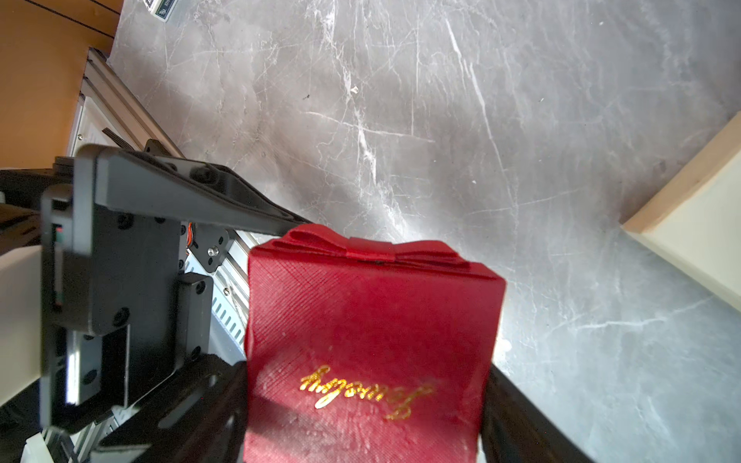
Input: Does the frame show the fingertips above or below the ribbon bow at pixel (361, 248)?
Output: below
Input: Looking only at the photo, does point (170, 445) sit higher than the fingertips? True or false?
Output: false
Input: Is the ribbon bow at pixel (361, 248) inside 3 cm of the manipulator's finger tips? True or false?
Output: false
